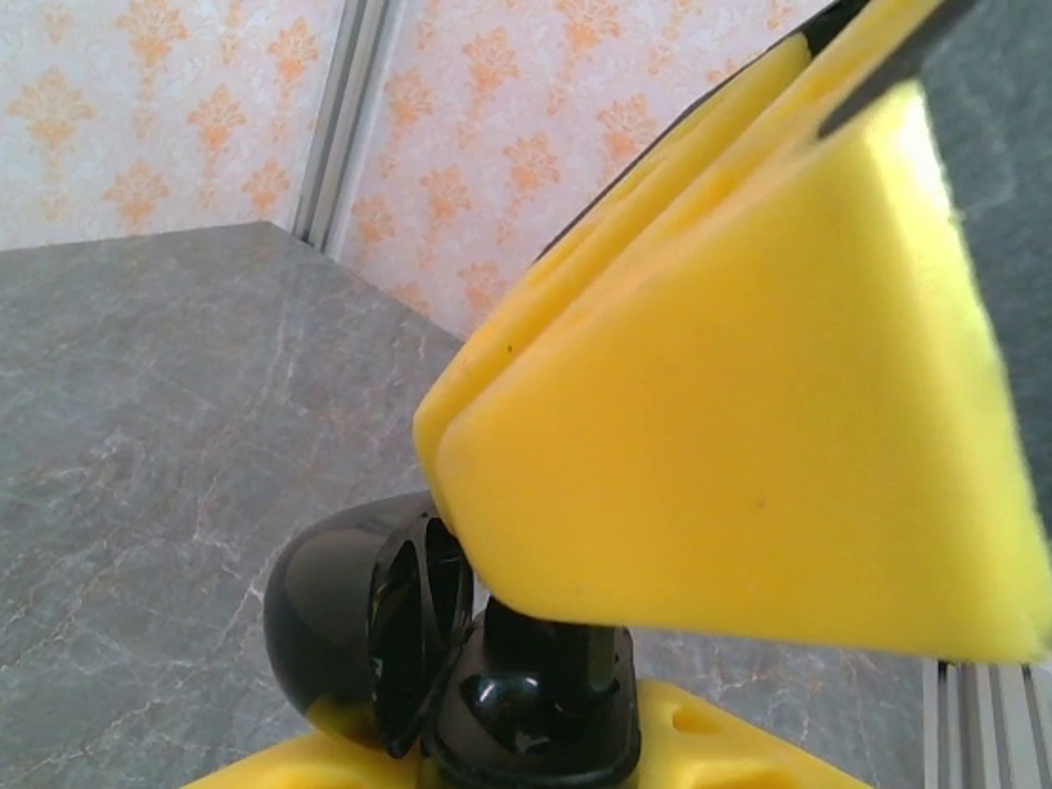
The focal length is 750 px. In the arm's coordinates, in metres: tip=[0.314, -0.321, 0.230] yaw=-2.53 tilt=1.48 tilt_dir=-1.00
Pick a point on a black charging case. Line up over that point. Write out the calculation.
Black charging case: at (520, 759)
Where the gripper would land: (523, 733)
Gap right in the image: about -0.009 m
Gap up in the image: about -0.021 m
Image right, in the arm's axes = (cos(yaw), sin(yaw)) = (cos(-2.53), sin(-2.53)) = (-0.819, -0.574)
Image up, in the arm's axes = (-sin(yaw), cos(yaw)) = (0.574, -0.819)
Move = gap right * image right + gap up * image up = -0.009 * (-0.819, -0.574) + (-0.021) * (0.574, -0.819) = (-0.005, 0.022) m
New position = tip + move = (0.314, -0.321) + (-0.005, 0.022) = (0.309, -0.299) m
Distance to move = sqrt((-0.005)^2 + 0.022^2) = 0.023 m
Already lined up (within 0.02 m)? 0.023 >= 0.02, so no
